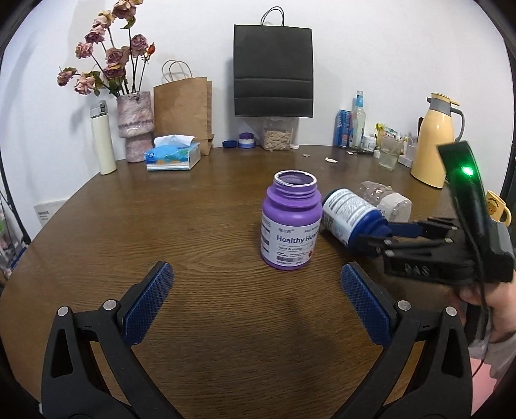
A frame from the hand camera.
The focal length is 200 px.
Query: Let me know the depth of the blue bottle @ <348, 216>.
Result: Around 22.9 cm
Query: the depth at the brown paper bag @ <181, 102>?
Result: Around 55.6 cm
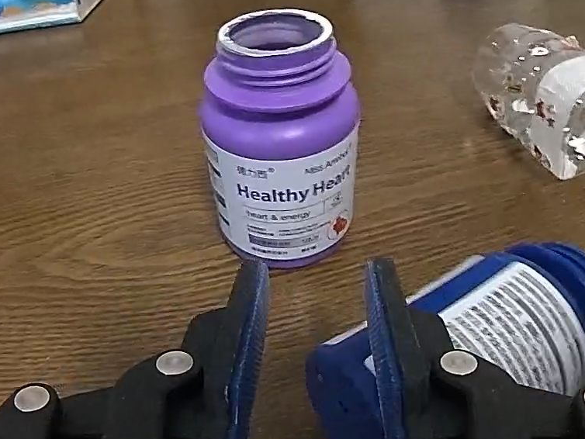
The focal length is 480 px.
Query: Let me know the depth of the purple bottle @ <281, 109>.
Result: Around 16.2 cm
